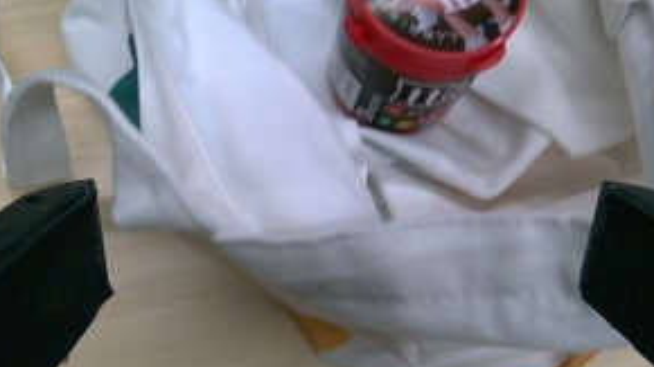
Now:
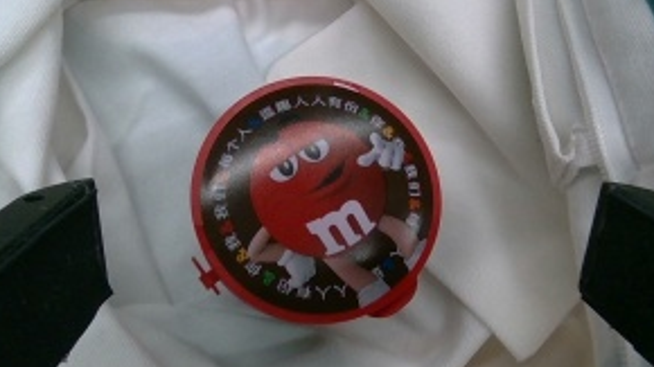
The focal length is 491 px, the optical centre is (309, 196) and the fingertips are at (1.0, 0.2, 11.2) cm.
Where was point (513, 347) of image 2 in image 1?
[569, 146]
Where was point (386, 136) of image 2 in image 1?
out of view
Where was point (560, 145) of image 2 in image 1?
out of view
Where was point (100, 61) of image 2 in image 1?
out of view
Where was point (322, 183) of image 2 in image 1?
out of view
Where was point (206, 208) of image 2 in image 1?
out of view
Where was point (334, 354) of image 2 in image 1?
[430, 135]
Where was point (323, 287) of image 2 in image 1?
[441, 33]
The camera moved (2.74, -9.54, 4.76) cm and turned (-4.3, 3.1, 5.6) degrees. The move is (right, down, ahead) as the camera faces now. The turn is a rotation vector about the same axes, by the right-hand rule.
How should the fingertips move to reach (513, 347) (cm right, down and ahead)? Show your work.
In image 1: (569, 146)
Lens distortion: small
Corrected for the turn = (569, 146) rotated by (4.3, -3.1, -5.6) degrees = (531, 87)
Parallax in y = 87 − 347 = -260 px
Pixels from centre = 87 − 196 = -109 px
Depth = (focal length × move down − pixels from centre × move ahead) ÷ parallax = (491 × (-9.54) − (-109) × 4.76) ÷ (-260) = (-4684.14 − (-518.84)) ÷ (-260) = -4165.3 ÷ (-260) = 16.0 cm
Right of the camera = (x − centre x) × depth ÷ focal length = (513 − 309) × 16.0 ÷ 491 = 6.6 cm
Down from the camera = (y − centre y) × depth ÷ focal length = (347 − 196) × 16.0 ÷ 491 = 4.9 cm
From the fingertips = (right, down, depth) − fingertips = (6.6, 4.9, 16.0) − (1.0, 0.2, 11.2) = (5.6, 4.7, 4.8) cm
Between the fingers? no
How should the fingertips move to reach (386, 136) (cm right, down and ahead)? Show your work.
In image 1: out of view, so can't triangulate
Depth by eye ≈ 12.8 cm
Right of the camera = (x − centre x) × depth ÷ focal length = (386 − 309) × 12.8 ÷ 491 = 2.0 cm
Down from the camera = (y − centre y) × depth ÷ focal length = (136 − 196) × 12.8 ÷ 491 = -1.6 cm
From the fingertips = (right, down, depth) − fingertips = (2.0, -1.6, 12.8) − (1.0, 0.2, 11.2) = (1.0, -1.8, 1.6) cm
Between the fingers? no
